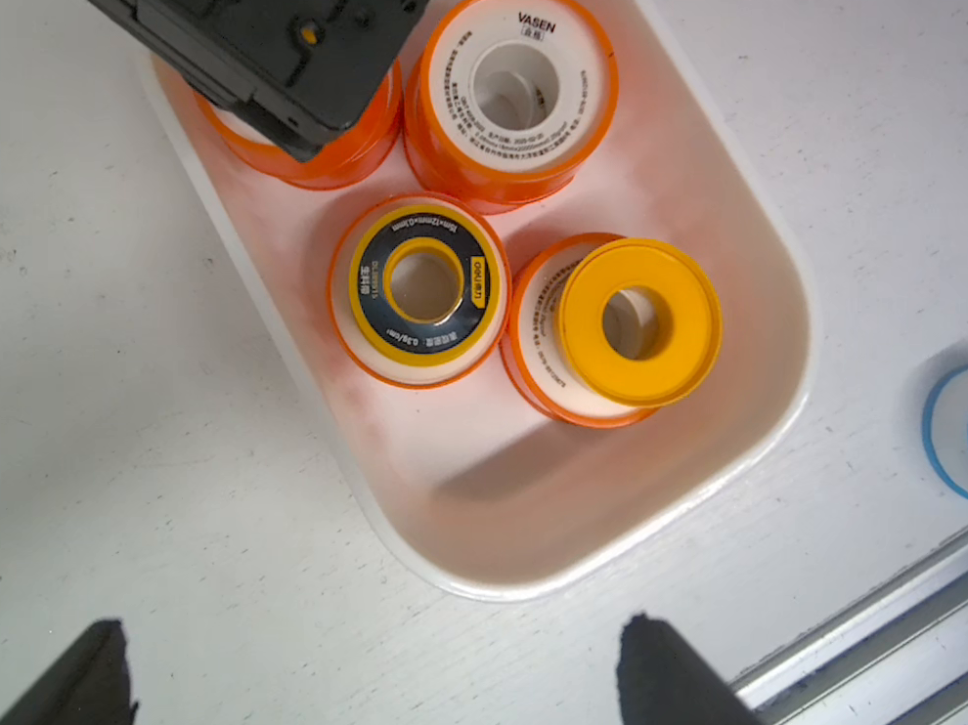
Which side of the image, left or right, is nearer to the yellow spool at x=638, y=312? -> right
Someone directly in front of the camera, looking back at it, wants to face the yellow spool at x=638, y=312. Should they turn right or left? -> left
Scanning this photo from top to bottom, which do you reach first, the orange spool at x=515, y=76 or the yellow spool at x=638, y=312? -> the orange spool
